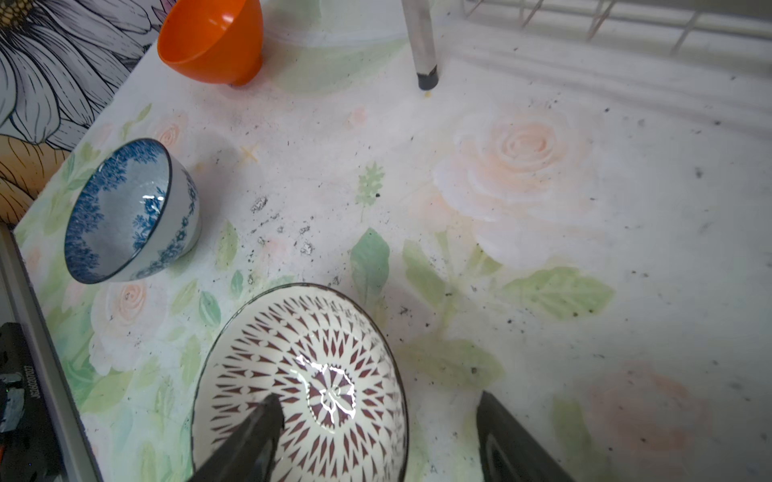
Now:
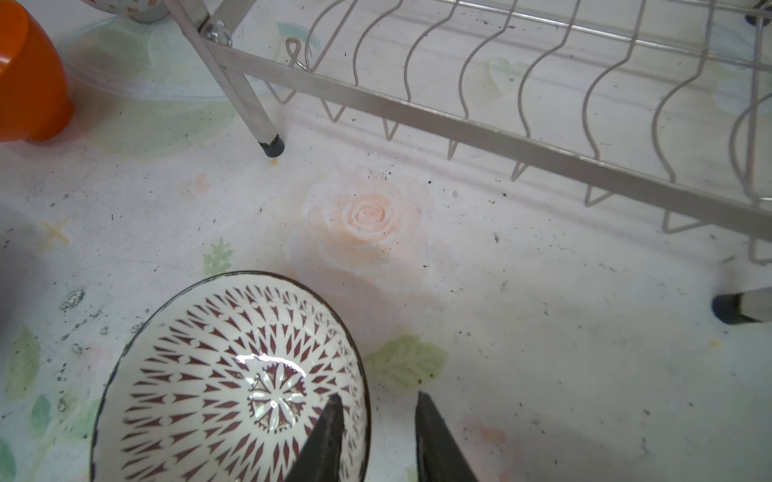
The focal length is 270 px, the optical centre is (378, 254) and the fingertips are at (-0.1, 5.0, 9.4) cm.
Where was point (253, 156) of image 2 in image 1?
[406, 90]
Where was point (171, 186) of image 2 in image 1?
[334, 118]
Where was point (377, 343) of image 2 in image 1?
[526, 270]
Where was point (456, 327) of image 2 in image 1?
[628, 265]
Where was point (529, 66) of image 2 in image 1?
out of view
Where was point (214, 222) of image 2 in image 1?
[369, 148]
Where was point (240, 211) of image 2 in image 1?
[393, 139]
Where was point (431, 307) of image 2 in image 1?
[597, 242]
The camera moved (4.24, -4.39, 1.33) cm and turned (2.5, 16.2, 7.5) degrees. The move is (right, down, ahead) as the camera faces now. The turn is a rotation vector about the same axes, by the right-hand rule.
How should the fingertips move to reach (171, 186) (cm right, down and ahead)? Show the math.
Match in image 1: (334, 118)
Lens distortion: small
With the camera's turn undone = (334, 118) rotated by (-2.5, -16.2, -7.5) degrees = (233, 132)
Disparity in x = 233 - 171 = 62 px
Pixels from centre = 233 - 378 = -145 px
Depth = (focal length * move right - pixels from centre * move ahead) / disparity = (270 * 4.24 - (-145) * 1.33) / 62 = (1144.8 - (-192.85)) / 62 = 1337.65 / 62 = 21.6 cm
Right of the camera: about -16.6 cm
Down from the camera: about -5.1 cm
From the fingertips = (right, down, depth) - fingertips = (-16.6, -5.1, 21.6) - (-0.1, 5.0, 9.4) = (-16.5, -10.1, 12.2) cm
If I closed now, would that point be between the fingertips? no
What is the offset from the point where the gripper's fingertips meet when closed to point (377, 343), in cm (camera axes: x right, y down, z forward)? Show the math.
Match in image 1: (526, 270)
Lens distortion: small
With the camera's turn undone = (526, 270) rotated by (-2.5, -16.2, -7.5) degrees = (440, 267)
Disparity in y = 267 - 343 = -76 px
Pixels from centre = 267 - 254 = 13 px
Depth = (focal length * move down - pixels from centre * move ahead) / disparity = (270 * (-4.39) - 13 * 1.33) / (-76) = (-1185.3 - 17.29) / (-76) = -1202.59 / (-76) = 15.8 cm
Right of the camera: about -0.1 cm
Down from the camera: about 4.9 cm
From the fingertips = (right, down, depth) - fingertips = (-0.1, 4.9, 15.8) - (-0.1, 5.0, 9.4) = (0.0, -0.1, 6.4) cm
If I closed now, would that point be between the fingertips? no
